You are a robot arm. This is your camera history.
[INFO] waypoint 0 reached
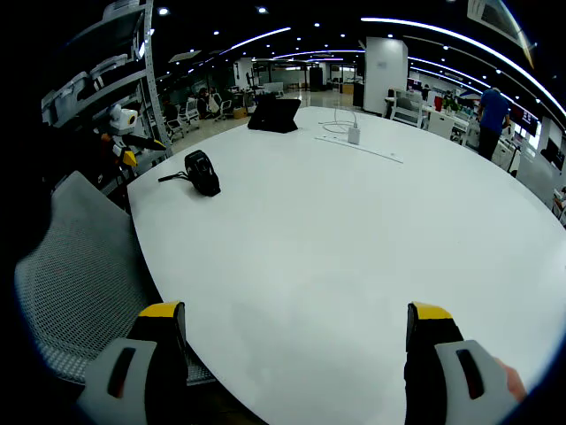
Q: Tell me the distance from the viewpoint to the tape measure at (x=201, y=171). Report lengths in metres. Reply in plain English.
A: Approximately 0.340 m.
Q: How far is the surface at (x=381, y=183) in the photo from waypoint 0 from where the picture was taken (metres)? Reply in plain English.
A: It's 0.364 m away.
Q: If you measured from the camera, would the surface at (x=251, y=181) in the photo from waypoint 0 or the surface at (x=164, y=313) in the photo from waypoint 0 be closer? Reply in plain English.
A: The nearer one is the surface at (x=164, y=313) in the photo from waypoint 0.
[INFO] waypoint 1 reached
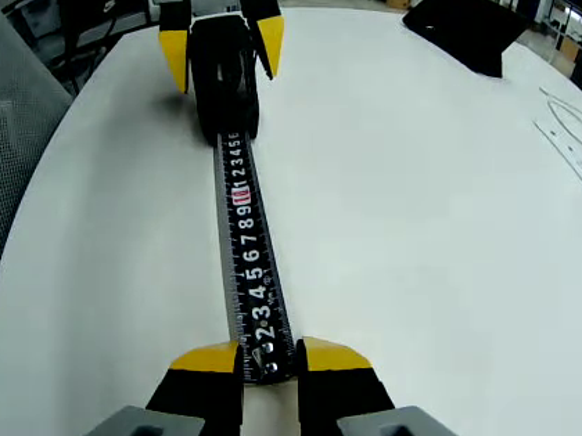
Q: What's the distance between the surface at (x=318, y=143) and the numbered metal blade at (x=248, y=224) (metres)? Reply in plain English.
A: ~0.094 m
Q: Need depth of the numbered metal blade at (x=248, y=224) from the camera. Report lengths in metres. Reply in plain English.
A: Somewhere near 0.156 m.
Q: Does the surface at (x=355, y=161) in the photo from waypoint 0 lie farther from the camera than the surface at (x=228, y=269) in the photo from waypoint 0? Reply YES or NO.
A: YES.
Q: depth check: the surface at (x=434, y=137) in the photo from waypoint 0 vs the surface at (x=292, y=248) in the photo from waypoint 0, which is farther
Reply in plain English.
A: The surface at (x=434, y=137) in the photo from waypoint 0, by depth.
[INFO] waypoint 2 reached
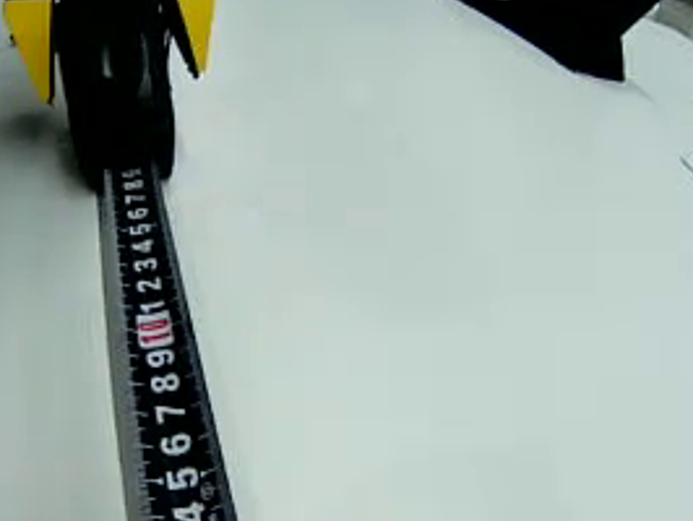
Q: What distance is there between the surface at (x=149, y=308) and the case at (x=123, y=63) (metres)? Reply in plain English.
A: 0.099 m
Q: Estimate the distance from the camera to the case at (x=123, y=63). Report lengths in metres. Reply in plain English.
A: I'd say 0.192 m.
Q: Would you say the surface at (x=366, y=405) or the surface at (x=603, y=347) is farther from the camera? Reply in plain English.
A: The surface at (x=603, y=347), I'd say.
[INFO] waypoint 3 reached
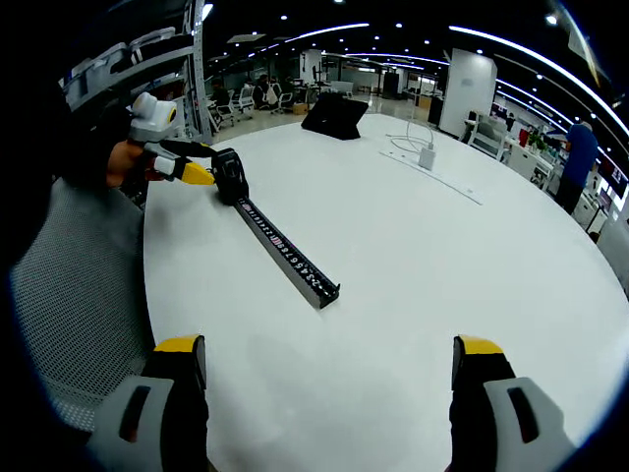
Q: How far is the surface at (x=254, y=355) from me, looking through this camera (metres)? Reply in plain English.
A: I'd say 0.163 m.
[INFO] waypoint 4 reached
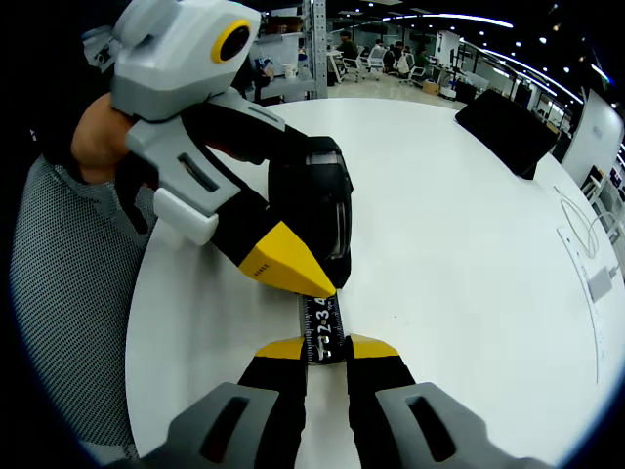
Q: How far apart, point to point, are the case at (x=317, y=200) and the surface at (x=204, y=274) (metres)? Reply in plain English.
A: approx 0.124 m
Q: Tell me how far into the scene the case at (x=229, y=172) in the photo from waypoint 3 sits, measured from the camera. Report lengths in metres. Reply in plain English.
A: Close to 0.296 m.
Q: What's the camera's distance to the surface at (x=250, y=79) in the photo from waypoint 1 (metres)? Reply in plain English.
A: Looks like 0.180 m.
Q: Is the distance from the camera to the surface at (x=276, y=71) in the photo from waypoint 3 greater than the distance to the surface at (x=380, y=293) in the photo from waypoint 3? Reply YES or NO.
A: YES.
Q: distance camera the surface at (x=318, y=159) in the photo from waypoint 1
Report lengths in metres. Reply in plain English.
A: 0.204 m from the camera.
